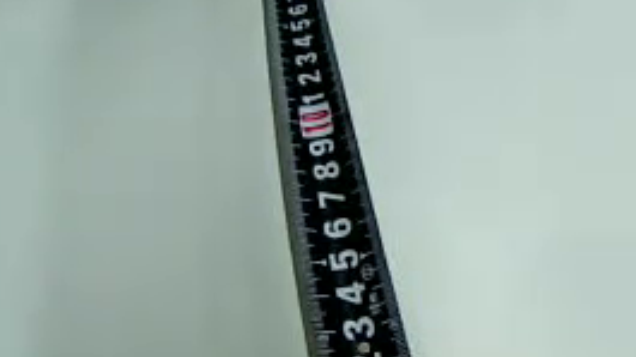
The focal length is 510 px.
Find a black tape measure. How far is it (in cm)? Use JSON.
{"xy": [361, 353], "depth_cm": 12.2}
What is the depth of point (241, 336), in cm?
13.6
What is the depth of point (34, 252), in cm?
14.7
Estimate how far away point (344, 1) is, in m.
0.214
